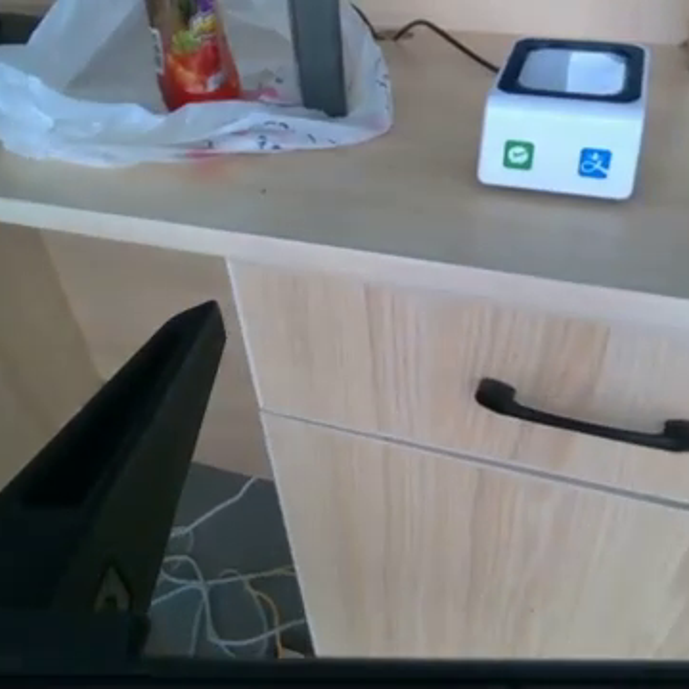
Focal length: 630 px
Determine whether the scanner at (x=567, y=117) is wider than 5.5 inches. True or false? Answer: false
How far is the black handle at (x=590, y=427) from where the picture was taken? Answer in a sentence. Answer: I'd say 14.0 inches.
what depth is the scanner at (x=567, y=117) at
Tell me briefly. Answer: 14.0 inches, roughly.
